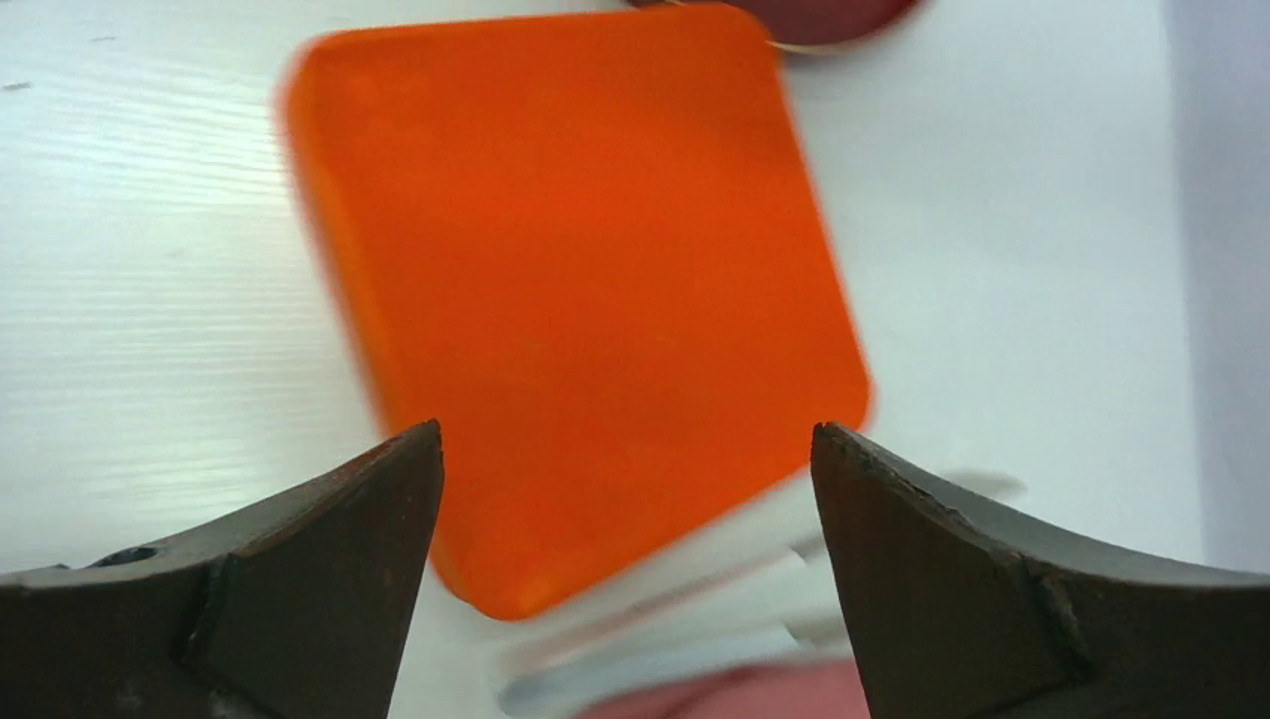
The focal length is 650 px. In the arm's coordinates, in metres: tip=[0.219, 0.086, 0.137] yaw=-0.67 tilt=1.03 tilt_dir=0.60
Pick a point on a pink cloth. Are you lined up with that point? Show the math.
Pink cloth: at (791, 689)
Where the gripper would land if lowered straight down: (539, 427)
Offset right in the image ≈ 0.130 m
Offset up in the image ≈ -0.119 m
Image right, in the arm's axes = (cos(yaw), sin(yaw)) = (cos(-0.67), sin(-0.67)) = (0.784, -0.621)
Image up, in the arm's axes = (-sin(yaw), cos(yaw)) = (0.621, 0.784)
Move = offset right × image right + offset up × image up = 0.130 × (0.784, -0.621) + (-0.119) × (0.621, 0.784) = (0.028, -0.174) m
Target = tip + move = (0.219, 0.086) + (0.028, -0.174) = (0.247, -0.088) m
Distance to move = √(0.028² + (-0.174)²) = 0.176 m
Lined up (within 0.02 m)? 0.176 ≥ 0.02, so no
